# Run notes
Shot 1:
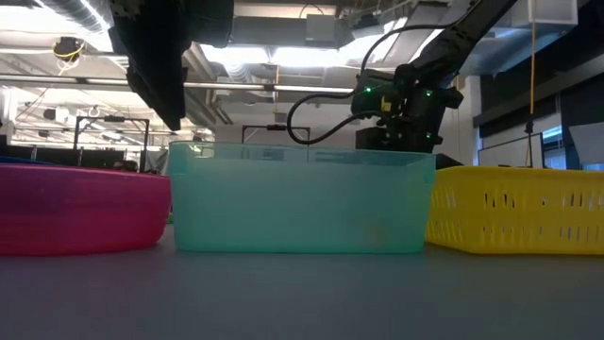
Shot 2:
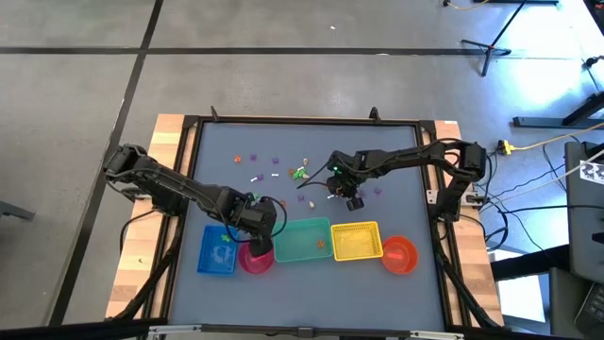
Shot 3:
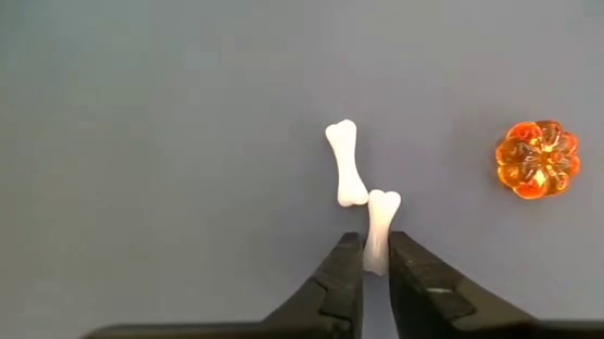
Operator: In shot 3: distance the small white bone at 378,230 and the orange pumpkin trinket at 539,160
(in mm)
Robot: The distance is about 50 mm.
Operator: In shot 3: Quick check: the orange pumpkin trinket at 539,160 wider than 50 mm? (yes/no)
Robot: no
